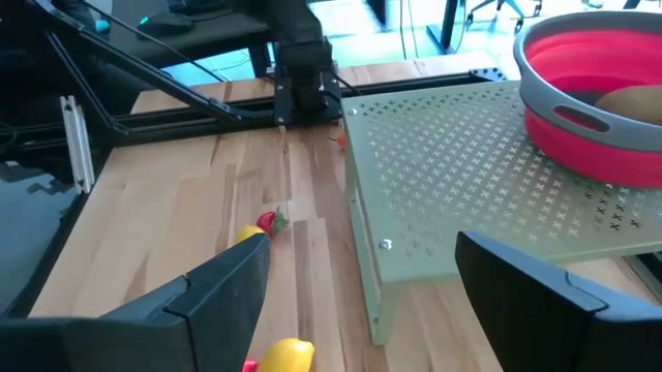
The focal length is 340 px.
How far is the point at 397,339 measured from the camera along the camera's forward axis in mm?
349

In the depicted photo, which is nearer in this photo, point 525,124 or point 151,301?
point 151,301

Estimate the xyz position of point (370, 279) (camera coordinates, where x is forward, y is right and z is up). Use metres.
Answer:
(0.396, 0.039, -0.111)

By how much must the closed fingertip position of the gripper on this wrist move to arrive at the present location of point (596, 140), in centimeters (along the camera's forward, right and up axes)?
(9.5, 14.9, 4.7)

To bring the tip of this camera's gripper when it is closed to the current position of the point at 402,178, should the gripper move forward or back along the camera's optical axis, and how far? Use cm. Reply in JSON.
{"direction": "forward", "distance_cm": 19.0}

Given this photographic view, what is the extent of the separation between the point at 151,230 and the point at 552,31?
532 mm

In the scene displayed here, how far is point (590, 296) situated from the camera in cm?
6.3

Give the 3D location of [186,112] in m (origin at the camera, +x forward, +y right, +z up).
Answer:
(0.622, -0.282, 0.138)

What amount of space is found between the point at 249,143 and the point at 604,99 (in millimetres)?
484

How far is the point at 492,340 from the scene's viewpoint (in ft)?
0.286

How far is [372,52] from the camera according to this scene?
249.0 centimetres

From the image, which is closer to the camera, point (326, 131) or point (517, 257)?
point (517, 257)

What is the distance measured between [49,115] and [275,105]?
0.643 metres

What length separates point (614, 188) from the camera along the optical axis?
276 millimetres

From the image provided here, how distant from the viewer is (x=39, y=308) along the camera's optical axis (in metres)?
0.393

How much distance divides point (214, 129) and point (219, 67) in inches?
10.53

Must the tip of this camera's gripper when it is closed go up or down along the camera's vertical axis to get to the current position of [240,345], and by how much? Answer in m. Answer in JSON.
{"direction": "down", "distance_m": 0.020}

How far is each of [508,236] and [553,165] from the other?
0.320ft

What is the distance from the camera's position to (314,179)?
1.685ft

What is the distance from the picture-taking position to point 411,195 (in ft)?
0.930

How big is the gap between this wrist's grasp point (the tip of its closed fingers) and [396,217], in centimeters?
16.4

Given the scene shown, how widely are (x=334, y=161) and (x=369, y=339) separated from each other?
277 millimetres

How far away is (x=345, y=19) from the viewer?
9.510 ft

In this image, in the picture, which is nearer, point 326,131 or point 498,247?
point 498,247

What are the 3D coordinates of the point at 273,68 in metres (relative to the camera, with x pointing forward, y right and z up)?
(0.714, -0.137, 0.251)

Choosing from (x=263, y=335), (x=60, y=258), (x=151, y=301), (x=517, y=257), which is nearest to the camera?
(x=151, y=301)

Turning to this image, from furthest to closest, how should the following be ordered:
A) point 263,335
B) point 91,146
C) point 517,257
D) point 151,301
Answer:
point 91,146 → point 263,335 → point 517,257 → point 151,301
